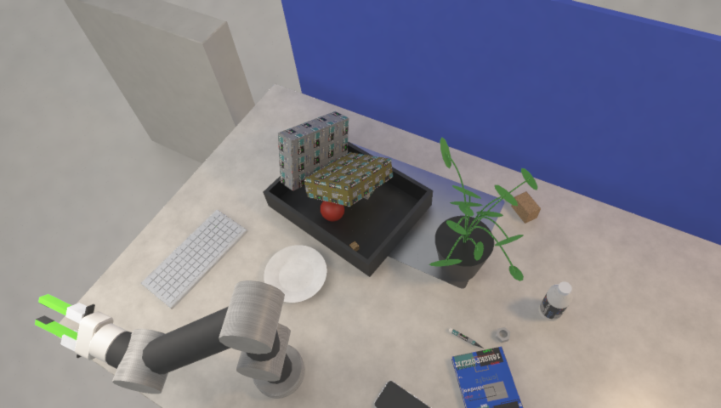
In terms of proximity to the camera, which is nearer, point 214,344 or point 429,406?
point 214,344

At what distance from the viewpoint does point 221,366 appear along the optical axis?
1.269 metres

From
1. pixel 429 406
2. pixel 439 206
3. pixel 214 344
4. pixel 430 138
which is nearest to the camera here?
pixel 214 344

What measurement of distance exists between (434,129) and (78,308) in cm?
125.7

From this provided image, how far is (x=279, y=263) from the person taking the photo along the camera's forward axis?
1413 millimetres

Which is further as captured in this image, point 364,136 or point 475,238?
point 364,136

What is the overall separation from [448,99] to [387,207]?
45.3 cm

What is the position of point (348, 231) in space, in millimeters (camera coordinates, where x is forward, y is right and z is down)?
(1461, -36, 81)

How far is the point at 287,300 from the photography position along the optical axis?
4.390 ft

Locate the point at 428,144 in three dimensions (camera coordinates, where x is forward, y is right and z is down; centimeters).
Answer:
(163.4, 22.2, -19.7)

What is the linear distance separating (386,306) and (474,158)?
0.572m

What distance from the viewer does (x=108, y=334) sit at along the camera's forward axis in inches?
40.58

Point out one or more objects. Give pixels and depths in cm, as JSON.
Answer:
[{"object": "bottle", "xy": [556, 301], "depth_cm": 119.3}, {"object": "keyboard", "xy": [194, 258], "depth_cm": 143.5}, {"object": "box", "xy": [349, 178], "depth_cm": 134.1}]

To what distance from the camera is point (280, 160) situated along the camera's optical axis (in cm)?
141.5

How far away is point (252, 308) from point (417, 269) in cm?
60.5

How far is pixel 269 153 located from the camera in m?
1.658

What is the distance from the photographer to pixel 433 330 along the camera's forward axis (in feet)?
4.214

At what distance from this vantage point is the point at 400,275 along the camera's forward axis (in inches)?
54.19
